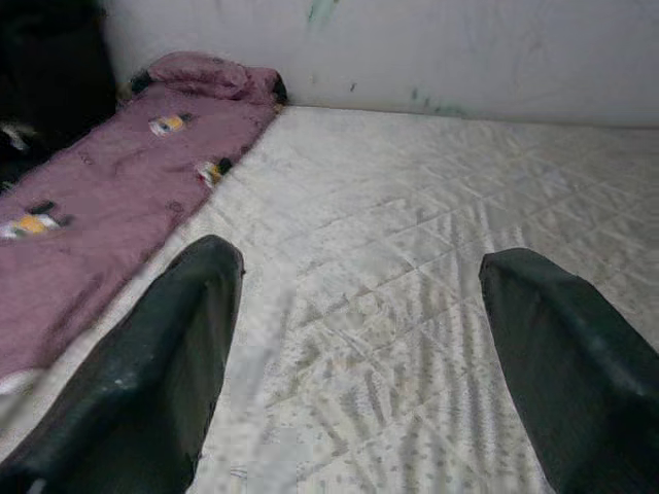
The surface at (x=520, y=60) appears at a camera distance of 46.0 inches.
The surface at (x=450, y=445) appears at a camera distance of 18.6 inches.
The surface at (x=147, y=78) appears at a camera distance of 51.5 inches.
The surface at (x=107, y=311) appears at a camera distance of 25.1 inches.
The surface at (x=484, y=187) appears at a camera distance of 36.7 inches.
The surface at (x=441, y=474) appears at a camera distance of 17.6 inches.
